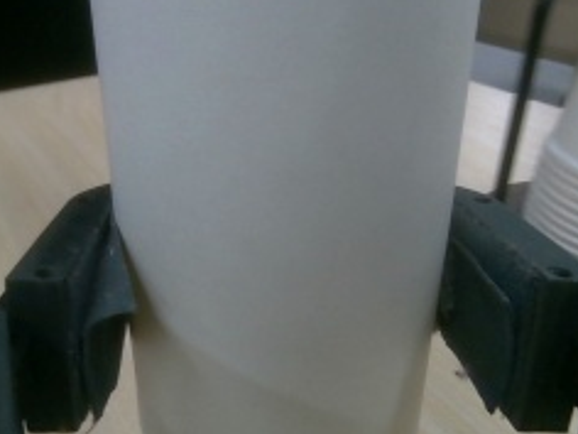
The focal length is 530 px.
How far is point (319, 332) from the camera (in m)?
0.070
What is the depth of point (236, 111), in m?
0.061
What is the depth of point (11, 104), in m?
0.443
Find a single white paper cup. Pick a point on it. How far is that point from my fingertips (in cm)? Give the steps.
Where the fingertips would meet: at (271, 225), depth ≈ 11.2 cm
Single white paper cup: at (287, 160), depth ≈ 6.3 cm
Ahead = object depth − fingertip depth = 6.3 − 11.2 = -4.9 cm
Right of the fingertips ≈ -0.2 cm
Down from the fingertips ≈ -1.1 cm
Distance = √(ahead² + right² + down²) = √((-4.9)² + (-0.2)² + (-1.1)²) = 5.0 cm
